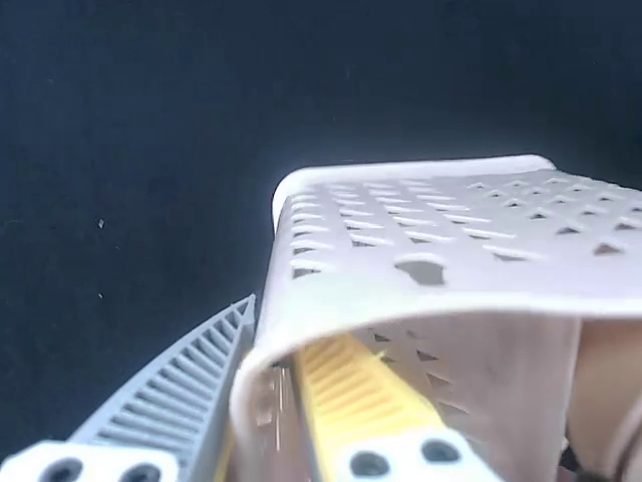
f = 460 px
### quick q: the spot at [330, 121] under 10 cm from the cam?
nope

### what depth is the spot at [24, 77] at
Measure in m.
0.239 m

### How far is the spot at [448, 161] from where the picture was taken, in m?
0.249 m

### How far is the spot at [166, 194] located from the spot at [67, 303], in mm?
82 mm

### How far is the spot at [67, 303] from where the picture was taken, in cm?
25.3 cm

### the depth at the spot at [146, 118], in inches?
9.6 in

